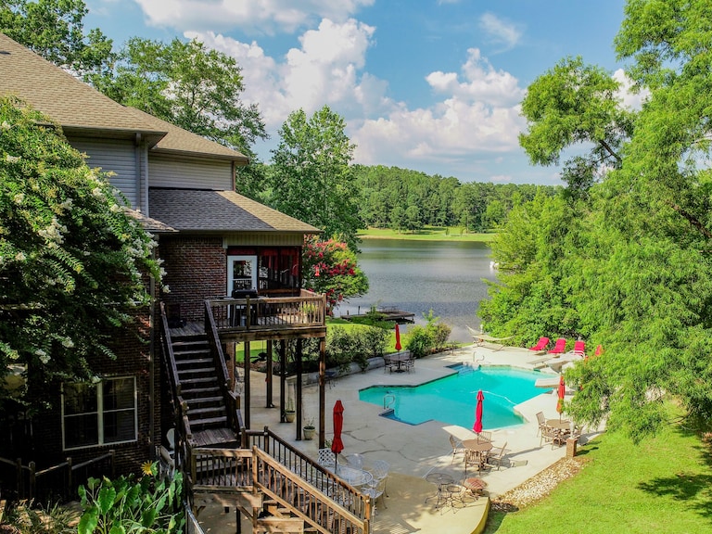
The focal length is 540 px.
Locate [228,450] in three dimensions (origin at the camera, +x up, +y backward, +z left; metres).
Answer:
(-3.10, -9.39, 2.15)

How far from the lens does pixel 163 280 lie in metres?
13.9

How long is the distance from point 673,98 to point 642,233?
9.20 ft

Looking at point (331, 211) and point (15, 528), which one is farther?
point (331, 211)

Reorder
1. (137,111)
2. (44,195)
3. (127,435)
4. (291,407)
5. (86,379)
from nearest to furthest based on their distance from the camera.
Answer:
1. (44,195)
2. (86,379)
3. (127,435)
4. (137,111)
5. (291,407)

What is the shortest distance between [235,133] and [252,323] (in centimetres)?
2182

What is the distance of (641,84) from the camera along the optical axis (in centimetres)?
1424

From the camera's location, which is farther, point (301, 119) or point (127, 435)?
point (301, 119)

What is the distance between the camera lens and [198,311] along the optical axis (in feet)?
47.3

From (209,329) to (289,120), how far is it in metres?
24.6

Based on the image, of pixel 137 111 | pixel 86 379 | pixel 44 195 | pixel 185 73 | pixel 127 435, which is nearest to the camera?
pixel 44 195

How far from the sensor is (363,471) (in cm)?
1203

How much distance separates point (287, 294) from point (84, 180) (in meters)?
8.17

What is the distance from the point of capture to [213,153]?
17.1 m

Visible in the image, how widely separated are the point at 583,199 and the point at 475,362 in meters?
9.91

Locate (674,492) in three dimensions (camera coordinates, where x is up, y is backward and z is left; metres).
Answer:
(-5.32, -12.36, -7.50)

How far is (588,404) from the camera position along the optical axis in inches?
470

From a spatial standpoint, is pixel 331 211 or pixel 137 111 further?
pixel 331 211

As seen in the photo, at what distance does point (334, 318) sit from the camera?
32810 mm

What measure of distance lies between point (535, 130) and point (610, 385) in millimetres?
9872

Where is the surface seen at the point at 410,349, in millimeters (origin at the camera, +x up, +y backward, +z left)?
(-4098, -26756, -2698)

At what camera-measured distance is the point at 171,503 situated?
9274 millimetres

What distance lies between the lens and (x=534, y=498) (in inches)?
482
